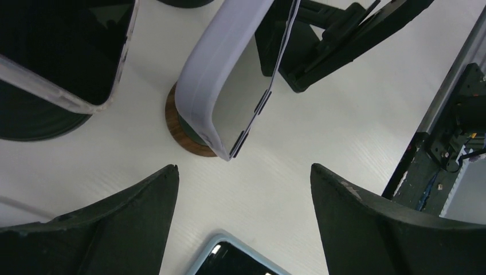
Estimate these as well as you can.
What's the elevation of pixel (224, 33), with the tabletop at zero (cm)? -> Its height is 19.8 cm.
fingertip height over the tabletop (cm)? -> The tips are 12.2 cm up.
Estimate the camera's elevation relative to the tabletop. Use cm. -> It's 26.0 cm up.
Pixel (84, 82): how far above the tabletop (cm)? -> Its height is 14.7 cm.
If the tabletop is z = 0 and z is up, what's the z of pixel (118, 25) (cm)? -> Its height is 13.3 cm.
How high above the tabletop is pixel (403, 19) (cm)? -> Its height is 14.8 cm.
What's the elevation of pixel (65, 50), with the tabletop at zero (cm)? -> Its height is 15.7 cm.
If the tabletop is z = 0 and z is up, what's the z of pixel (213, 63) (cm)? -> Its height is 19.8 cm.
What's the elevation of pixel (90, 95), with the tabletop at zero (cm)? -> It's 14.3 cm up.
